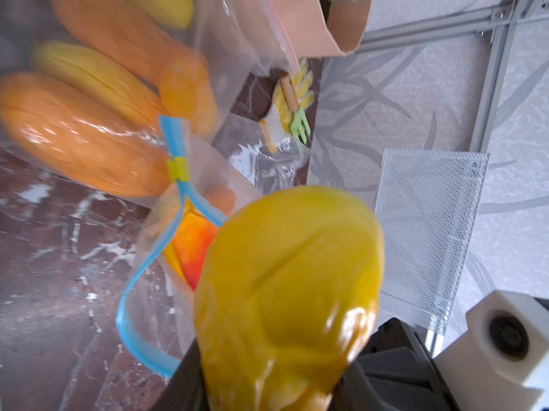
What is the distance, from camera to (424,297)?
563 mm

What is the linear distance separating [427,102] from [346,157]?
224mm

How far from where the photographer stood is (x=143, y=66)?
230mm

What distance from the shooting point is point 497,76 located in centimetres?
47.6

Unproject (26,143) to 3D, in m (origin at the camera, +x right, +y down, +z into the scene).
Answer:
(-0.184, -0.043, 0.168)

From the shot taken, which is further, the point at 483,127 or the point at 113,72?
the point at 483,127

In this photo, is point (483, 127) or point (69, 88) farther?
point (483, 127)

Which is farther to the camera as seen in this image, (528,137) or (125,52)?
(528,137)

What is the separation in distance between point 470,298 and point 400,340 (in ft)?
1.721

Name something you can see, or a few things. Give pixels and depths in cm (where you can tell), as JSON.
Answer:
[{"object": "small yellow slider", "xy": [178, 169]}, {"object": "green fork", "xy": [298, 117], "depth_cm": 55.4}, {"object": "mango", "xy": [291, 284]}]

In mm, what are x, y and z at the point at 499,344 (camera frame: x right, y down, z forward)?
(118, 68, 124)

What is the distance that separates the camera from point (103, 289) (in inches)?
10.98

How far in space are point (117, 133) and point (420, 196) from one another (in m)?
0.626

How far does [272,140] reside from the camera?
48.3cm

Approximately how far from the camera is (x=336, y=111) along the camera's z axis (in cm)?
69.2

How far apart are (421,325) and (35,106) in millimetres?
740

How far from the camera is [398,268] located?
1.992 feet

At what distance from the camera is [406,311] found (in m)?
0.581
